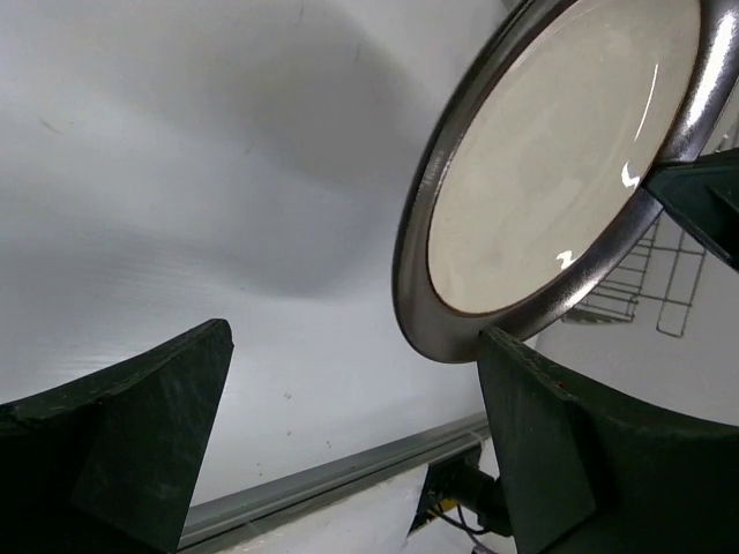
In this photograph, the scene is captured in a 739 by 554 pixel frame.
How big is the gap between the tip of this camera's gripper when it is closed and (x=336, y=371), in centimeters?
30.8

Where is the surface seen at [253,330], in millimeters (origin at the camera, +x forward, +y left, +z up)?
(352, 90, -38)

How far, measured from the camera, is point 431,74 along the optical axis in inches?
17.70

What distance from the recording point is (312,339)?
1.341 feet

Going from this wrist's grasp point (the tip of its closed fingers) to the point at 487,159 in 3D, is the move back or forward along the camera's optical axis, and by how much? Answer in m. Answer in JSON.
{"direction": "forward", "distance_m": 0.031}

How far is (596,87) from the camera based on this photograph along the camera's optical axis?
0.657 ft

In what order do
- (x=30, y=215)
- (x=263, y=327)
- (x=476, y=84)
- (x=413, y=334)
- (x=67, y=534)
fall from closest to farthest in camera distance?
(x=67, y=534) → (x=476, y=84) → (x=413, y=334) → (x=30, y=215) → (x=263, y=327)

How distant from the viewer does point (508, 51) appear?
0.139m

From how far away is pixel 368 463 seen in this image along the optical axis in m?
0.547

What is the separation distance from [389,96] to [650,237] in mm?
666

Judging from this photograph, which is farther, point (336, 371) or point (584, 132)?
point (336, 371)

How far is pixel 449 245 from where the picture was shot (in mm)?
193

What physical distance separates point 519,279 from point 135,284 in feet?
0.741

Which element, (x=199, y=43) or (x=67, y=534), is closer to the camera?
(x=67, y=534)

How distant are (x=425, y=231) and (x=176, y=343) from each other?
0.091 metres

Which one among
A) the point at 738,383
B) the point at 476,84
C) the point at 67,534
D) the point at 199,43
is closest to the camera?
the point at 67,534

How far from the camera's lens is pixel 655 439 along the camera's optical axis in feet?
0.188

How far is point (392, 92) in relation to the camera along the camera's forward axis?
410 millimetres

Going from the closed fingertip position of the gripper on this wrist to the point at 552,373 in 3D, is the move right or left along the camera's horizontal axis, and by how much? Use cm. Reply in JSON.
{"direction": "right", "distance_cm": 4.6}

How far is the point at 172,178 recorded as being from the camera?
27.4 centimetres

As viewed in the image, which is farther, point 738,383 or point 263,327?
point 738,383

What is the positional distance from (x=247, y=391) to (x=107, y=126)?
215 millimetres

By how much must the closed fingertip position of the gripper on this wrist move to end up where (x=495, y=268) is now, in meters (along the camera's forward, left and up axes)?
(0.085, -0.071, 0.023)

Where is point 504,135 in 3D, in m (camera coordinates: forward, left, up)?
(0.180, -0.053, 0.058)

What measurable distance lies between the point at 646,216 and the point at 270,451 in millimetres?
345

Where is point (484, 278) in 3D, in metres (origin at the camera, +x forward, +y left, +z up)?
(0.231, -0.058, 0.001)
